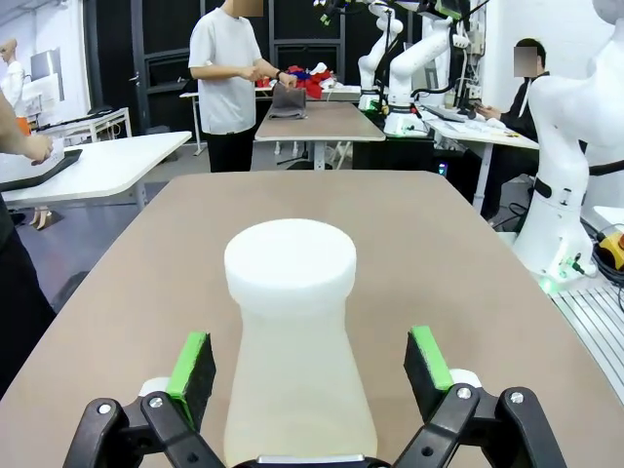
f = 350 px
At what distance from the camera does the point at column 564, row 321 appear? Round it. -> approx. 0.3 m
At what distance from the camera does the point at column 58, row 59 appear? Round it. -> approx. 3.8 m
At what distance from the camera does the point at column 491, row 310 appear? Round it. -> approx. 0.3 m
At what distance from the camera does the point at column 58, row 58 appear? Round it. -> approx. 3.8 m
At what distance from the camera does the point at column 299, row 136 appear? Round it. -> approx. 1.5 m
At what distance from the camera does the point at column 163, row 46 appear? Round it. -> approx. 3.9 m
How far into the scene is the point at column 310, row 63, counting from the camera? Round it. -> approx. 4.0 m
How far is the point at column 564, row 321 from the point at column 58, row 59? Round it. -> approx. 6.1 m
